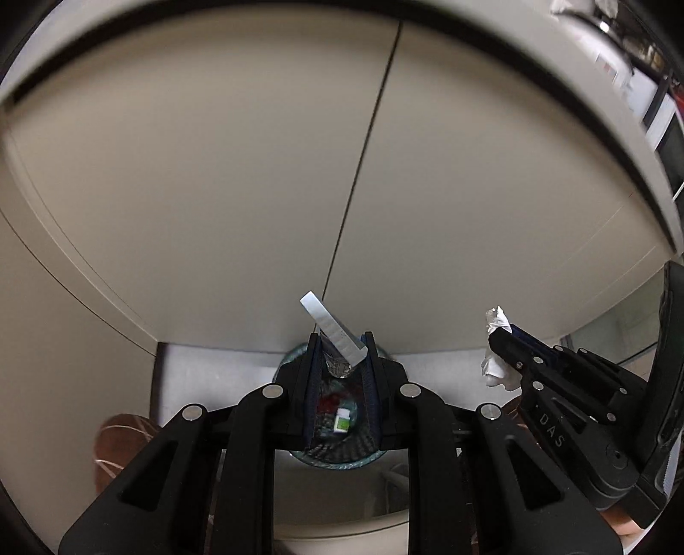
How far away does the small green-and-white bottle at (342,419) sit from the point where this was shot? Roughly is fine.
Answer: around 66 cm
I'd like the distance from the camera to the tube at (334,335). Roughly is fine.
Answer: around 12 cm
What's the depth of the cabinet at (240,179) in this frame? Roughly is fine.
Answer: around 20 cm
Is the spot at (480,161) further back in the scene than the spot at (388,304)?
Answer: no
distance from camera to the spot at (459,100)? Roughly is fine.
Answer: around 14 cm
